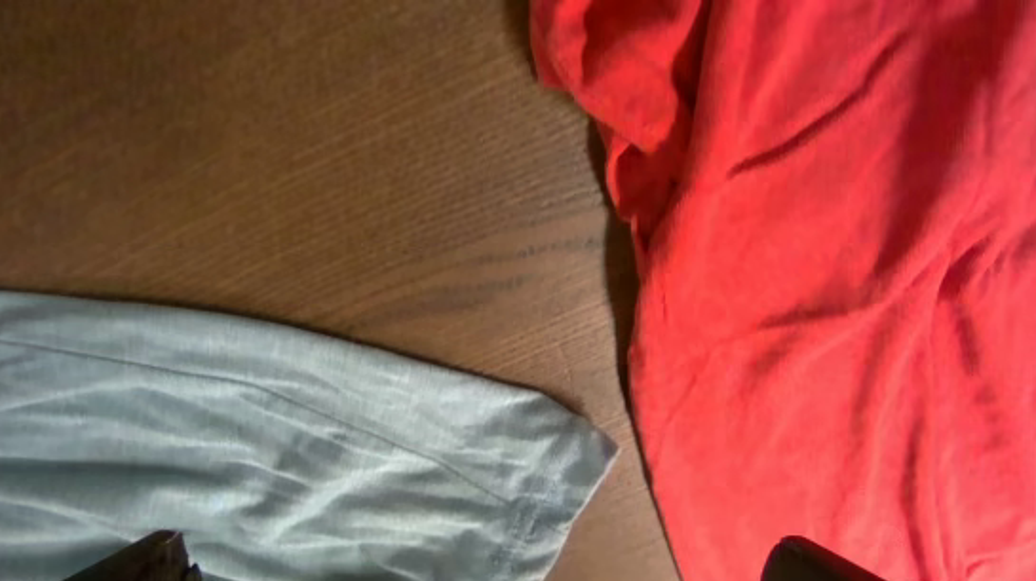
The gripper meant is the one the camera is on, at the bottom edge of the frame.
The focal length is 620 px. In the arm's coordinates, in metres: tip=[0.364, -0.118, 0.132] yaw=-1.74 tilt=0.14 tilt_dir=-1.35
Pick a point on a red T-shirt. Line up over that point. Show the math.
Red T-shirt: pixel (848, 139)
Where the gripper would land: (431, 297)
Error right in the picture ≈ 0.142 m
Error up in the picture ≈ 0.055 m
Picture right, in the arm's axes = (cos(yaw), sin(yaw)) = (cos(-1.74), sin(-1.74)) = (-0.168, -0.986)
Picture up, in the arm's axes = (-sin(yaw), cos(yaw)) = (0.986, -0.168)
Move = error right × picture right + error up × picture up = 0.142 × (-0.168, -0.986) + 0.055 × (0.986, -0.168) = (0.030, -0.149) m
New position = tip + move = (0.364, -0.118) + (0.030, -0.149) = (0.394, -0.267) m
Length of the move = √(0.030² + (-0.149)²) = 0.152 m
Lined up already (within 0.02 m)? 0.152 ≥ 0.02, so no
